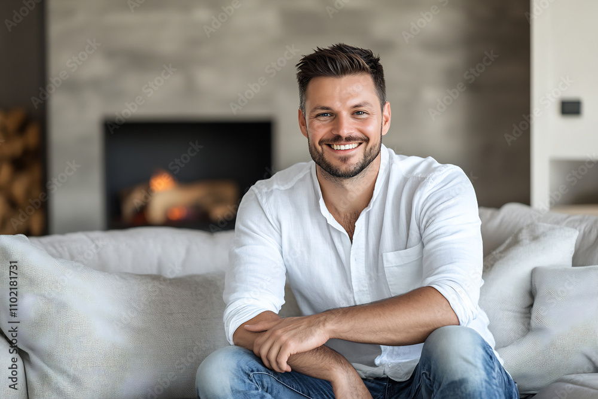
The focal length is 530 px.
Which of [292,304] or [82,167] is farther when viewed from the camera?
[82,167]

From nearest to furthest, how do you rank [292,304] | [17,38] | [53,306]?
[53,306] < [292,304] < [17,38]

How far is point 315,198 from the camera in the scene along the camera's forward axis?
4.76ft

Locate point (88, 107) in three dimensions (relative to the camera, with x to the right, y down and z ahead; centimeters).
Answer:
(-157, -68, 396)

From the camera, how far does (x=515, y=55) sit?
4.09m

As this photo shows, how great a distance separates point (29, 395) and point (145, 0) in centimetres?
338

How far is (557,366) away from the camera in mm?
1389

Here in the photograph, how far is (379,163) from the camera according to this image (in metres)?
1.45

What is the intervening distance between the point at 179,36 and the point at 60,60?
0.89m

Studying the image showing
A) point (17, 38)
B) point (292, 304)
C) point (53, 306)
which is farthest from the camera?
point (17, 38)

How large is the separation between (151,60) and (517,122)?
2838 mm

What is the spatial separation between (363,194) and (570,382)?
69cm

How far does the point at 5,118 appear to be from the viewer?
3527mm

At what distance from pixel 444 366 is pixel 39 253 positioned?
96 centimetres

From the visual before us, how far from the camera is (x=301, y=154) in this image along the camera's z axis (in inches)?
159

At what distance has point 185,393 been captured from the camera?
1390mm

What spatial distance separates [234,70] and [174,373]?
9.84 feet

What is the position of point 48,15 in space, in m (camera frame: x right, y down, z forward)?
(-1.84, -1.35, 3.90)

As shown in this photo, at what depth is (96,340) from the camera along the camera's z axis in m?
1.27

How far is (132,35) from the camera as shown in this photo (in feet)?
13.0

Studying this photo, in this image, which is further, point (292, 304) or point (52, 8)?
point (52, 8)

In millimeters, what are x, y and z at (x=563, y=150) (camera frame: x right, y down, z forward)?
(1550, -287, 3105)

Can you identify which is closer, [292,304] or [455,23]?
[292,304]
